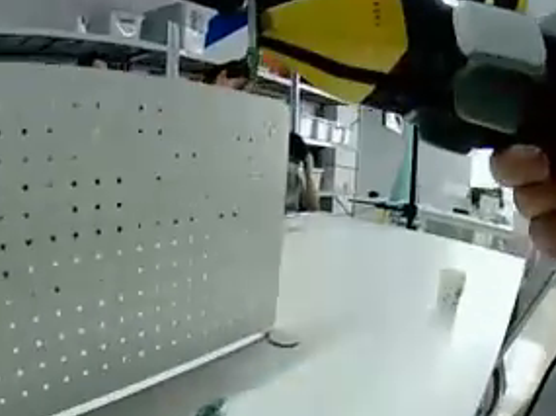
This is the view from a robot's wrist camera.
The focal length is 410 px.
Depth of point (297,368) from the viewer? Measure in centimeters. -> 54.8 cm
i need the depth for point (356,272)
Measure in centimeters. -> 109.4 cm
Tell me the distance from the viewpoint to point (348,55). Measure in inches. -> 5.2 in
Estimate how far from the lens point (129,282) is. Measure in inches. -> 16.6 in
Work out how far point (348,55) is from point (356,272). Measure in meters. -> 1.004 m
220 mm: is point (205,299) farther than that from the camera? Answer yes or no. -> Yes
